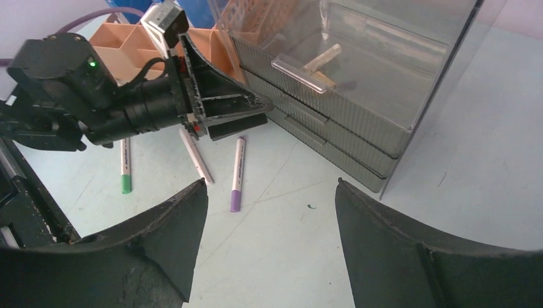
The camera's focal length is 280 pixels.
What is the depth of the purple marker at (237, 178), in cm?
44.6
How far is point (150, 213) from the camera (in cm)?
9.6
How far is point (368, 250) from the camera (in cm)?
9.7
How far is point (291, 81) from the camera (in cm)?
31.4
